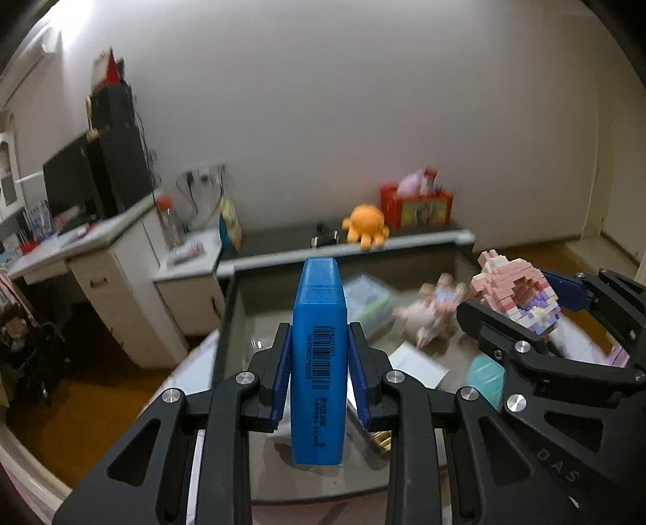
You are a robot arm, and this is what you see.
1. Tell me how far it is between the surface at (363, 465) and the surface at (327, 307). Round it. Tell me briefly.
Estimated: 5 in.
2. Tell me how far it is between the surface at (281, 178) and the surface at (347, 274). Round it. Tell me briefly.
Estimated: 38 in.
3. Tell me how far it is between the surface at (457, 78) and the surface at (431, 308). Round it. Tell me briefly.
Estimated: 56 in.
